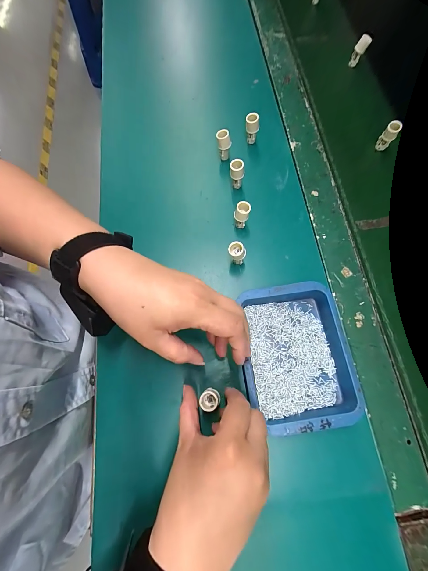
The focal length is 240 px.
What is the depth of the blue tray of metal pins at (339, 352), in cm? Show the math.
Opposite edges: (286, 284), (310, 432)
Physical span ~ 17.5 cm
Span in pixels = sqrt((310 - 286)**2 + (432 - 284)**2) = 150 px
Distance from the camera = focal length * physical span / span in pixels = 240 * 17.5 / 150 = 28.0 cm
